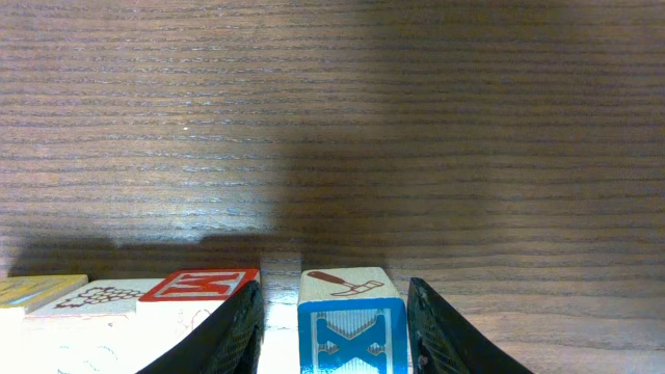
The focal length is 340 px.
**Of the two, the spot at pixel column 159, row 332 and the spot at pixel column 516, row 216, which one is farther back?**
The spot at pixel column 516, row 216

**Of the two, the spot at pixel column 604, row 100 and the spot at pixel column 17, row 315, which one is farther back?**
The spot at pixel column 604, row 100

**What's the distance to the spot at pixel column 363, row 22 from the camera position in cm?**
12.0 centimetres

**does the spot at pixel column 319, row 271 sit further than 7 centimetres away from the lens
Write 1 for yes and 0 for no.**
1

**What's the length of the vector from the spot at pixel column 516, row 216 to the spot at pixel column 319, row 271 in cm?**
7.6 centimetres

